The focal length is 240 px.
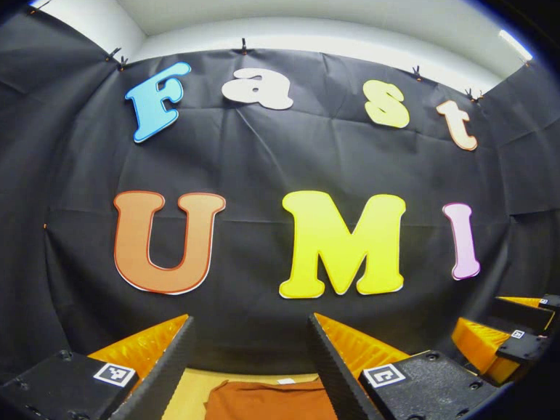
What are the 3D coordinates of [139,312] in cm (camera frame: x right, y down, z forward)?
(-40.5, 33.7, 52.3)

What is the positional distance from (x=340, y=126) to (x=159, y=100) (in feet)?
2.148

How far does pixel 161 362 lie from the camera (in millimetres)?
78

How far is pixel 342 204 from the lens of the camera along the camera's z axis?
2.153ft

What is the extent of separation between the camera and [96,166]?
0.588 m

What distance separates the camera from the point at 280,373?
57.3cm

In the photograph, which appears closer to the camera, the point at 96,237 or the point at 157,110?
the point at 96,237

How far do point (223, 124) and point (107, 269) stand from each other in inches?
24.86

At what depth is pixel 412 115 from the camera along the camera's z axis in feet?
2.603

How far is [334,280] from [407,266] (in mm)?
254

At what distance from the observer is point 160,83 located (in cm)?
70.3

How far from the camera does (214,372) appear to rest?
559mm

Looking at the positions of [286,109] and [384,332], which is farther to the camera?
[286,109]

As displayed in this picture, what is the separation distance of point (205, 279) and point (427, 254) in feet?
2.269

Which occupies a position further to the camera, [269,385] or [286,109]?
[286,109]

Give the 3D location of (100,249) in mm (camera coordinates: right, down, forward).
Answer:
(-535, 130, 535)

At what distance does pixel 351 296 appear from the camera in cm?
59.6

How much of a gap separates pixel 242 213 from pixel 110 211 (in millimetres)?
419

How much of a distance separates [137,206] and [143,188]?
6.6cm

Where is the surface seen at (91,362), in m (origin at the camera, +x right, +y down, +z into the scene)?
(-0.080, 0.075, 0.053)

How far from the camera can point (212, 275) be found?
22.80 inches
